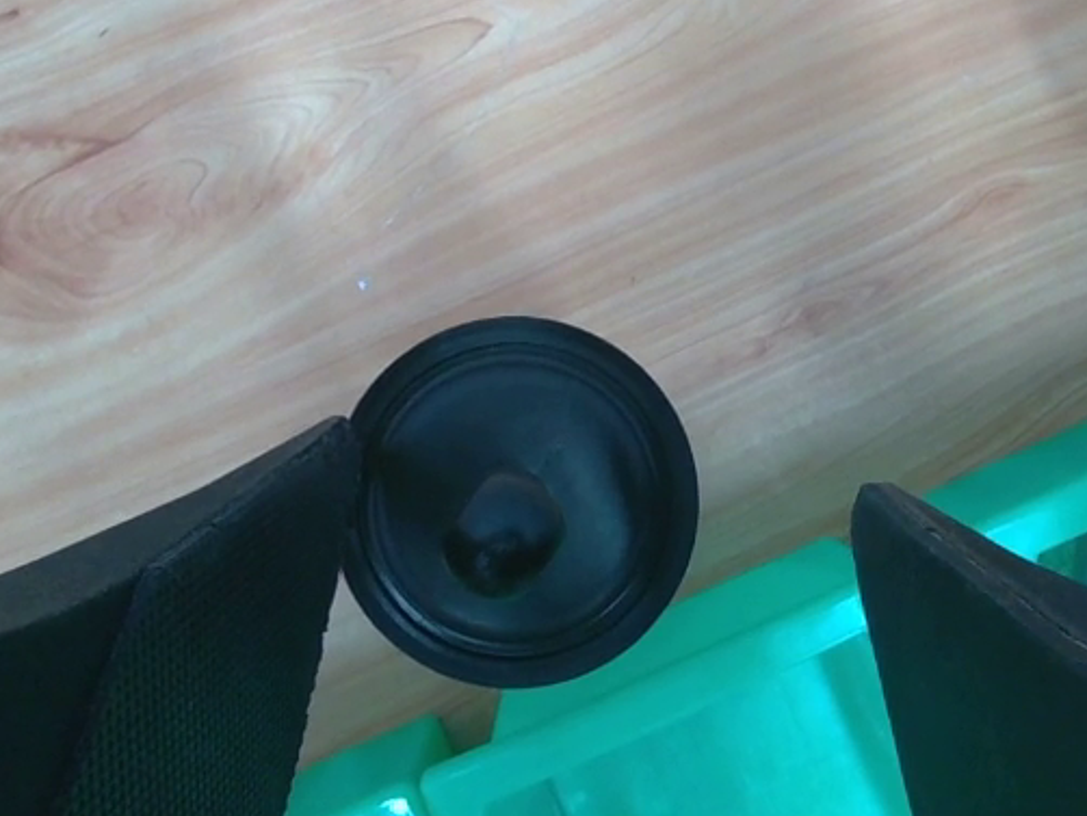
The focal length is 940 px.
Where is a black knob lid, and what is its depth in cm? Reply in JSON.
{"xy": [516, 379], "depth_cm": 15.3}
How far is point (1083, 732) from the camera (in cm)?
8.2
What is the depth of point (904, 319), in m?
0.268
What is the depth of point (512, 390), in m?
0.152
